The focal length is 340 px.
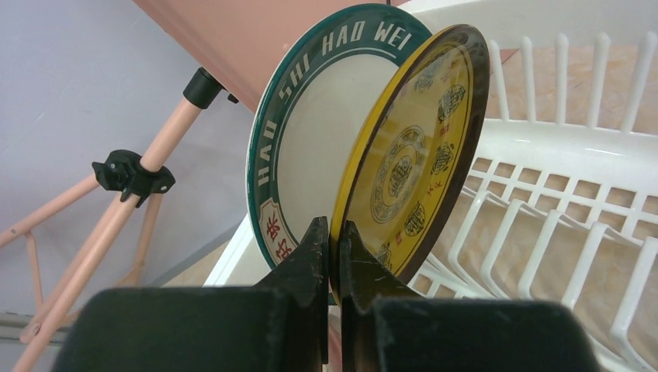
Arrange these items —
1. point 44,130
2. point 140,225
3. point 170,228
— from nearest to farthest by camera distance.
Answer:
point 44,130 → point 140,225 → point 170,228

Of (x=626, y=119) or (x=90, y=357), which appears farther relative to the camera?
(x=626, y=119)

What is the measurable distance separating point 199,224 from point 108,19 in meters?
0.262

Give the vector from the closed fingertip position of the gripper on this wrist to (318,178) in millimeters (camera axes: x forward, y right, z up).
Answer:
(68, -10, 24)

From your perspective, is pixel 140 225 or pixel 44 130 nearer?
pixel 44 130

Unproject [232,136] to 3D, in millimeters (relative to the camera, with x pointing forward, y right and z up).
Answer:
(368, -112, 55)

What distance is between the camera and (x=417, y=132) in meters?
0.188

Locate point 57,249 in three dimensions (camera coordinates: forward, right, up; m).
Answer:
(0.394, -0.330, -0.076)

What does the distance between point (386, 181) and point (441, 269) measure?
0.405ft

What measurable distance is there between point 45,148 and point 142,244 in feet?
0.491

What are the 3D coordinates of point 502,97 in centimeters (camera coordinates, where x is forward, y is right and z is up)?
(26.4, 13.3, 7.1)

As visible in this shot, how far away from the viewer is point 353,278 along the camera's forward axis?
0.080 metres

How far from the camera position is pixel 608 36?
0.186 meters

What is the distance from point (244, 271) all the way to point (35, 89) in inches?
9.46

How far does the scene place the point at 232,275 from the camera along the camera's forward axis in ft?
0.706

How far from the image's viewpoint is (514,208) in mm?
237

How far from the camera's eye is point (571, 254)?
23.0 centimetres

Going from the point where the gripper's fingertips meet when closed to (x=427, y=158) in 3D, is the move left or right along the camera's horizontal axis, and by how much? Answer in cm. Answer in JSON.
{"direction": "right", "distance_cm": 5.7}

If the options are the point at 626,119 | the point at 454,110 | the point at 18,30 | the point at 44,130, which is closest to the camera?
the point at 454,110

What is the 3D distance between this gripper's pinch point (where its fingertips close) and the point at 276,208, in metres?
0.056

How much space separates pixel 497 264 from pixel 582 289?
53mm

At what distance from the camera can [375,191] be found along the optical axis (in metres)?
0.179

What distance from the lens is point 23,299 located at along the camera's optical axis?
1.487ft

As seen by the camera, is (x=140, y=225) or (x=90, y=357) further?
(x=140, y=225)

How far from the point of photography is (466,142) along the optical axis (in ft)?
0.702

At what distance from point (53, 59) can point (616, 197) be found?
440 millimetres

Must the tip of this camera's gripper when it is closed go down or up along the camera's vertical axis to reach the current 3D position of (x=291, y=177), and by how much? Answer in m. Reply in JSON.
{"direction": "up", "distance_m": 0.025}
